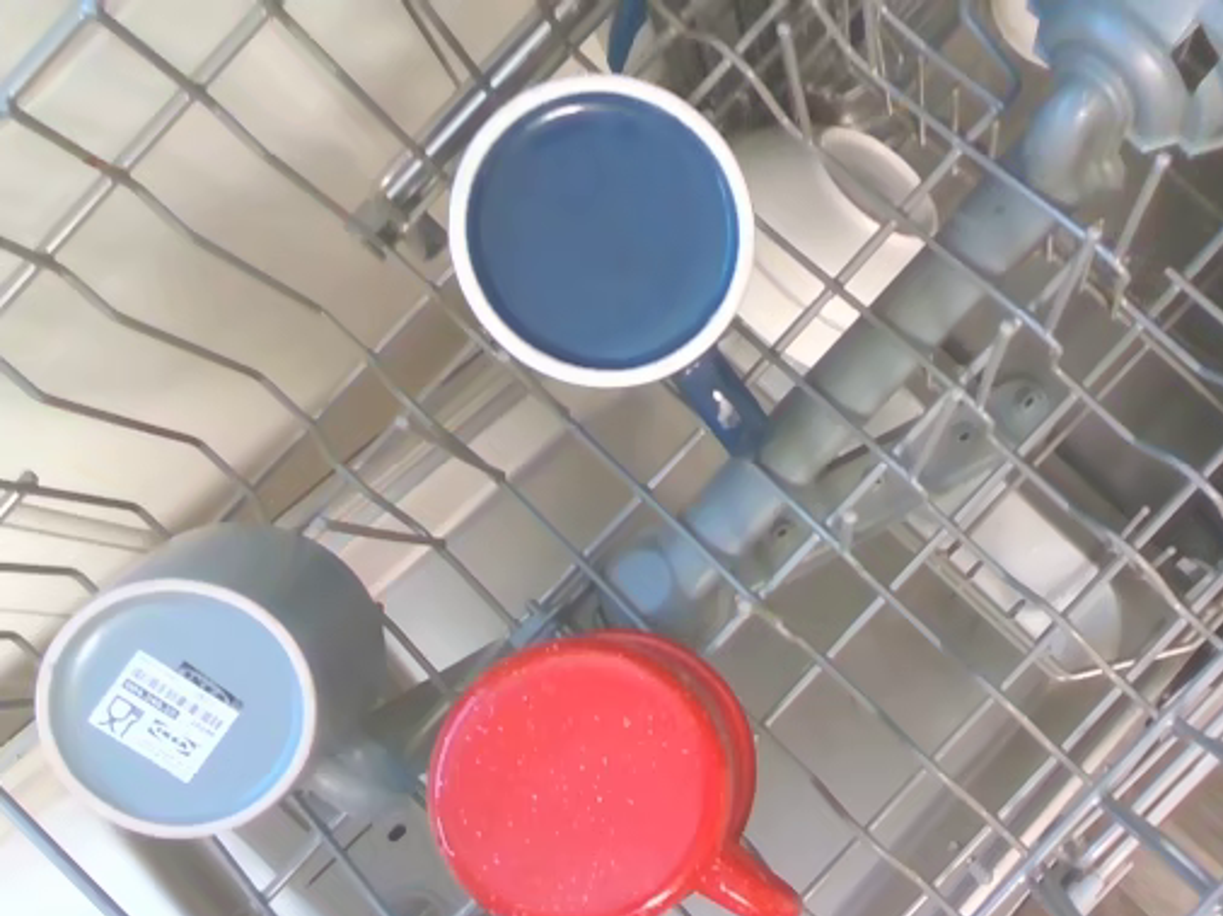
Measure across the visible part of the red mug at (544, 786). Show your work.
True size ≈ 9.2 cm
Opposite edges: (426, 790), (754, 781)
Size in pixels = √((754 - 426)² + (790 - 781)²) = 328 px
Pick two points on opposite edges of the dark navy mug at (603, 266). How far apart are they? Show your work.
True size ≈ 8.4 cm
Opposite edges: (592, 78), (611, 387)
Size in pixels = √((611 - 592)² + (387 - 78)²) = 310 px
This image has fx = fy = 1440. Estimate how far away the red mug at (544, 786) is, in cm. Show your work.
Distance from the camera = focal length × true size / size in pixels = 1440 × 9.2 / 328 = 40.4 cm
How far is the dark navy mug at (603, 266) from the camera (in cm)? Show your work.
Distance from the camera = focal length × true size / size in pixels = 1440 × 8.4 / 310 = 39.0 cm
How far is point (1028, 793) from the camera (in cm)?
81.4
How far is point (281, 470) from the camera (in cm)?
84.0
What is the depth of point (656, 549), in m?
0.501
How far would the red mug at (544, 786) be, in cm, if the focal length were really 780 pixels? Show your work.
Distance from the camera = focal length × true size / size in pixels = 780 × 9.2 / 328 = 21.9 cm
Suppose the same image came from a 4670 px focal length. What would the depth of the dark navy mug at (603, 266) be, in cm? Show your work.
Distance from the camera = focal length × true size / size in pixels = 4670 × 8.4 / 310 = 126.5 cm
